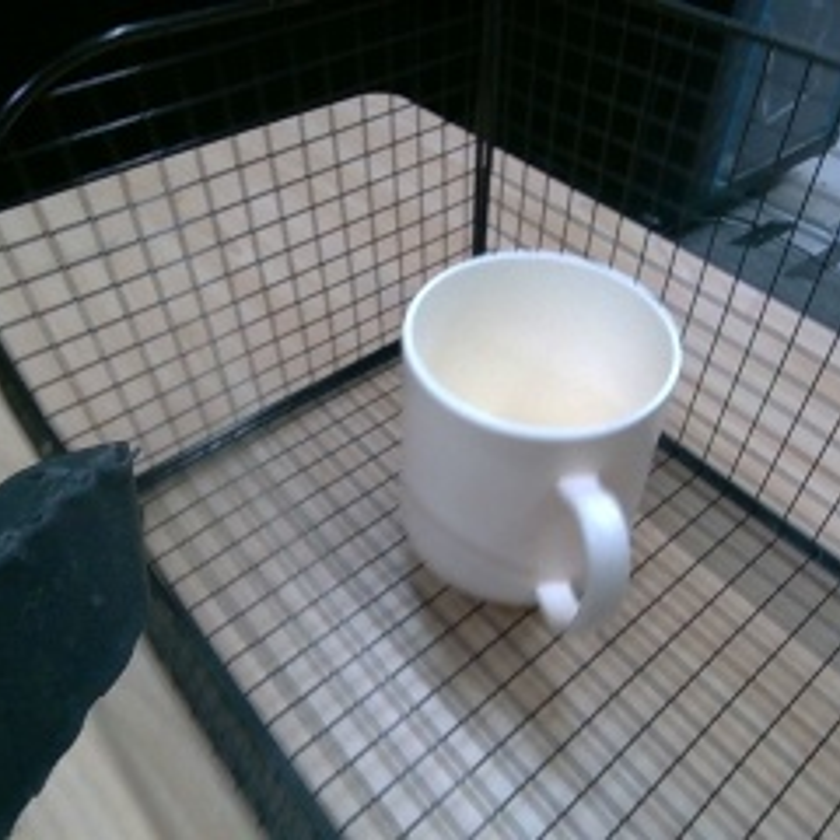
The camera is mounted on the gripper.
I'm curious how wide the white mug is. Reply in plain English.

I'd say 7.3 cm.

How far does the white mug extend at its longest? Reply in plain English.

around 11.4 cm

